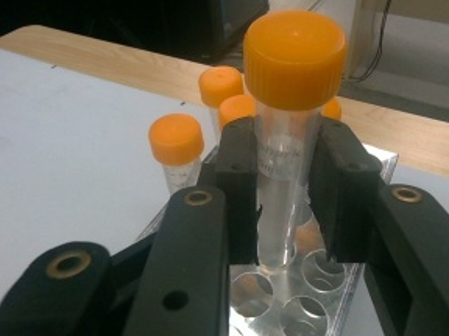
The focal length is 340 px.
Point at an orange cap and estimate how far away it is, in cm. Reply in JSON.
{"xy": [293, 50], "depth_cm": 5.9}
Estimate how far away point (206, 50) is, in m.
1.603
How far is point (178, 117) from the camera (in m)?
0.140
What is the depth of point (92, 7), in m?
1.469
